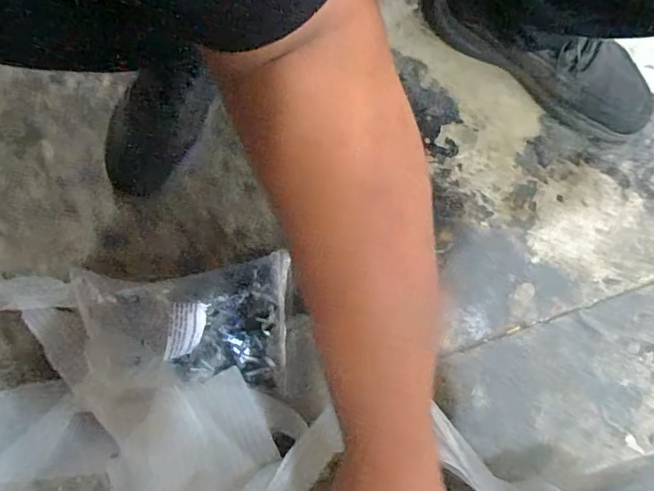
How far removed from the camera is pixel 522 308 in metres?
0.556

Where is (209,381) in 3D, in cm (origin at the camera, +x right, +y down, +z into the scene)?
(-12.2, 14.0, 50.9)

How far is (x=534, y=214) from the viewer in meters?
0.581

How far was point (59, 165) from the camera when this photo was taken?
59.8 cm

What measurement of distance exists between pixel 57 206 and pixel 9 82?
0.591ft

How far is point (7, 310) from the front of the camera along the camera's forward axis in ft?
1.816

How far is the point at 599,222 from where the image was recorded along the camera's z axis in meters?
0.577

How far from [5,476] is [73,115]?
41.9cm

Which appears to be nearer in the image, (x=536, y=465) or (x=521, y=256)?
(x=536, y=465)

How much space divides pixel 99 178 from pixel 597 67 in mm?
598

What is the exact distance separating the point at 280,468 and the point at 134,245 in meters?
0.308

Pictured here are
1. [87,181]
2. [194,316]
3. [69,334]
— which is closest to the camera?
[194,316]

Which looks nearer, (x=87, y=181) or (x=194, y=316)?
(x=194, y=316)

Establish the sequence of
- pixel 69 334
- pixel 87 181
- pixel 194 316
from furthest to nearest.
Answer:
pixel 87 181 > pixel 69 334 > pixel 194 316

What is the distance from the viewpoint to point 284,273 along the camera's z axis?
557mm

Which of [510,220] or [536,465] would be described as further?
[510,220]

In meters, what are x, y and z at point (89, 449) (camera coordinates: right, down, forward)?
(-0.252, 0.216, 0.518)

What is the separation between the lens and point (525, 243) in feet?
1.878

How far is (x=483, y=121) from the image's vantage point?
23.69 inches

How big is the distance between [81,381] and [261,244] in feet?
0.784

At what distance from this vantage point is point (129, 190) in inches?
22.60

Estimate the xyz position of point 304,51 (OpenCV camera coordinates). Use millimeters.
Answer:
(-12, -99, 252)

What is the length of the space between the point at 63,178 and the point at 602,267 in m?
0.644
